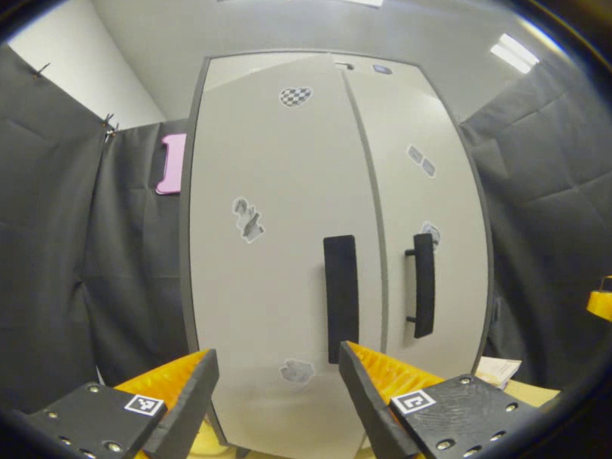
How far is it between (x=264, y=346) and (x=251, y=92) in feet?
1.600

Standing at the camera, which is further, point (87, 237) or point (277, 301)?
point (87, 237)

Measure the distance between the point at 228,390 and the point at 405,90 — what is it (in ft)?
2.339

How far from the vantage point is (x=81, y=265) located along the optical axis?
2.127ft

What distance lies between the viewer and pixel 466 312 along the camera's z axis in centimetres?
33.6

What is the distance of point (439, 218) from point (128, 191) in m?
1.128

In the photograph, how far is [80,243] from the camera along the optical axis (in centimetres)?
66.7

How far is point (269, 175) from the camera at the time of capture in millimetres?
343

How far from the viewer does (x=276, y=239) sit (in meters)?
0.327

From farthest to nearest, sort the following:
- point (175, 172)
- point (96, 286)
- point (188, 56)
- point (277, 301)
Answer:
1. point (188, 56)
2. point (175, 172)
3. point (96, 286)
4. point (277, 301)

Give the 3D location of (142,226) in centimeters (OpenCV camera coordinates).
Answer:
(-66.6, -1.4, 82.7)

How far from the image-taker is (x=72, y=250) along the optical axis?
0.614 metres

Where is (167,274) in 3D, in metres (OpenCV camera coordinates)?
(-0.532, 0.202, 0.810)

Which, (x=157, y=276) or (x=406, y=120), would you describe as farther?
(x=157, y=276)

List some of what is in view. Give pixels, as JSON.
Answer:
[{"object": "white wall", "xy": [86, 66]}]

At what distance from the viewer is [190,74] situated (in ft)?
6.264

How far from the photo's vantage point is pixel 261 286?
1.036ft

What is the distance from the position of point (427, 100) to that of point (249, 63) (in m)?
0.396
